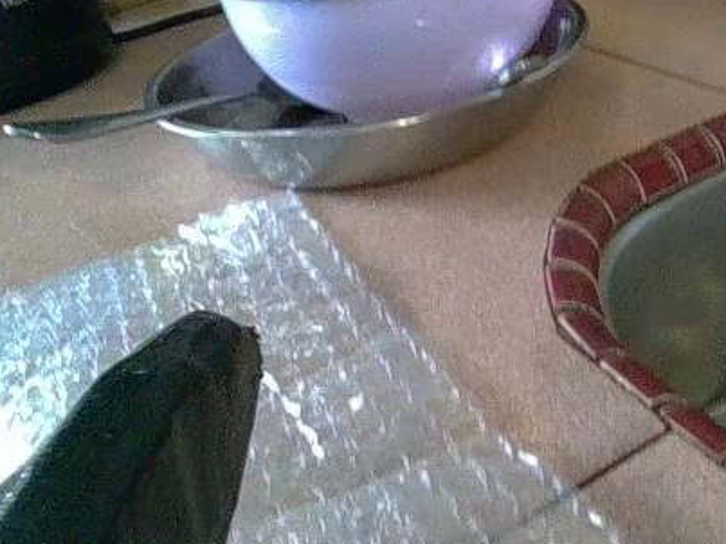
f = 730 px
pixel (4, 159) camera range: 38.3 centimeters
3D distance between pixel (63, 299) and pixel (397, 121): 12.6 centimeters
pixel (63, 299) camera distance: 25.3 centimeters
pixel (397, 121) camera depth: 24.5 centimeters
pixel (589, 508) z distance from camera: 13.9 centimeters
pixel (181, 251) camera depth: 26.3 centimeters
